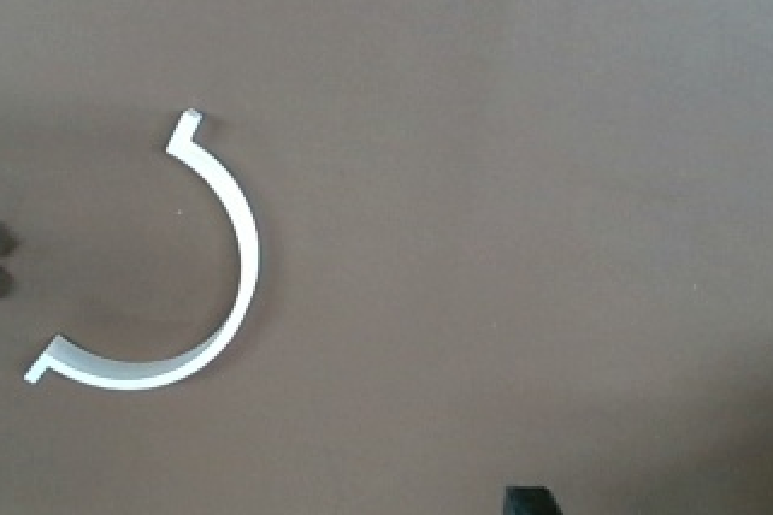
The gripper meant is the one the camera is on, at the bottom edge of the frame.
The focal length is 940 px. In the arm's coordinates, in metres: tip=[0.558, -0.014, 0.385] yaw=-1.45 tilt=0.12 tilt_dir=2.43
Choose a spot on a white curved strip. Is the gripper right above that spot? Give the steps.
White curved strip: at (61, 354)
Where the gripper would land: (333, 153)
Gap right in the image ≈ -0.166 m
Gap up in the image ≈ -0.122 m
Image right, in the arm's axes = (cos(yaw), sin(yaw)) = (cos(-1.45), sin(-1.45)) = (0.121, -0.993)
Image up, in the arm's axes = (-sin(yaw), cos(yaw)) = (0.993, 0.121)
Move = gap right * image right + gap up * image up = -0.166 * (0.121, -0.993) + (-0.122) * (0.993, 0.121) = (-0.141, 0.150) m
New position = tip + move = (0.558, -0.014) + (-0.141, 0.150) = (0.417, 0.136) m
Distance to move = sqrt((-0.141)^2 + 0.150^2) = 0.206 m
Lined up (within 0.02 m)? 0.206 >= 0.02, so no
